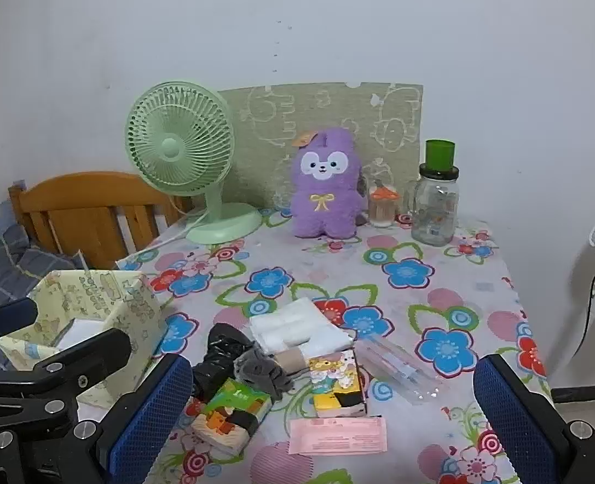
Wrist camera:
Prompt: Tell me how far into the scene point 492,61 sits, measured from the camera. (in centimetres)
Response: 51.1cm or so.

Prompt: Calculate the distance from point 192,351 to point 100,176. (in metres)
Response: They're about 0.712m apart.

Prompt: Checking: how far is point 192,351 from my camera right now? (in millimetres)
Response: The camera is 403mm from point 192,351.

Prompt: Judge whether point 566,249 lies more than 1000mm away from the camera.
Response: No.

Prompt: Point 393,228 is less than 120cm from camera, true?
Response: Yes.

